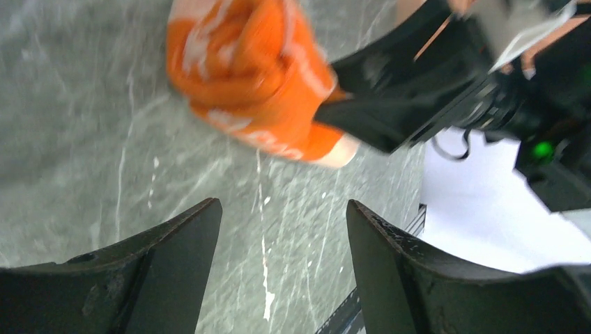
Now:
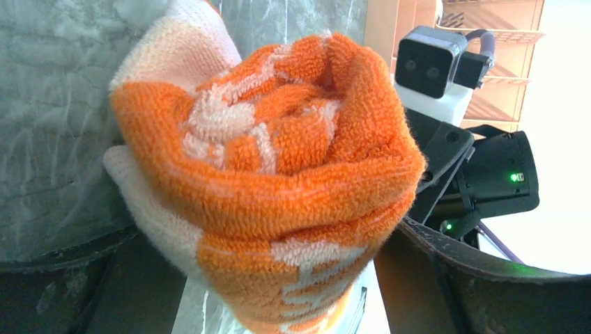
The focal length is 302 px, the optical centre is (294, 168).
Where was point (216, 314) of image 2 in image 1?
[265, 160]
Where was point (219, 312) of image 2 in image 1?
[267, 160]
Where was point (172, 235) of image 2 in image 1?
moved
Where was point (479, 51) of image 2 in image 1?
out of view
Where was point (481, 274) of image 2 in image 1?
on the gripper
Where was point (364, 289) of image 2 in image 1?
[421, 205]
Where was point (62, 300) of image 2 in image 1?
on the gripper
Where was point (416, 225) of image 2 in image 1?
on the gripper
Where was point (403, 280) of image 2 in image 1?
on the gripper
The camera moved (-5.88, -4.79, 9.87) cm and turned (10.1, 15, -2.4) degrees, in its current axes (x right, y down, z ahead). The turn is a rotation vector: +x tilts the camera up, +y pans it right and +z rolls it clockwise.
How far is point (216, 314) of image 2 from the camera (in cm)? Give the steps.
In image 1: (265, 160)
Lens distortion: small
With the camera's turn undone = (265, 160) rotated by (-10.1, -15, 2.4) degrees = (179, 212)
Shift in y = 212 − 314 = -102 px
Pixels from centre = 212 − 168 = 44 px
Depth = (focal length × move down − pixels from centre × move ahead) ÷ shift = (302 × (-4.79) − 44 × 9.87) ÷ (-102) = (-1446.58 − 434.28) ÷ (-102) = -1880.86 ÷ (-102) = 18.4 cm
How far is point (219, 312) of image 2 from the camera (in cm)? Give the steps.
In image 1: (267, 160)
Lens distortion: small
With the camera's turn undone = (267, 160) rotated by (-10.1, -15, 2.4) degrees = (182, 212)
Shift in y = 212 − 312 = -100 px
Pixels from centre = 212 − 168 = 44 px
Depth = (focal length × move down − pixels from centre × move ahead) ÷ shift = (302 × (-4.79) − 44 × 9.87) ÷ (-100) = (-1446.58 − 434.28) ÷ (-100) = -1880.86 ÷ (-100) = 18.8 cm
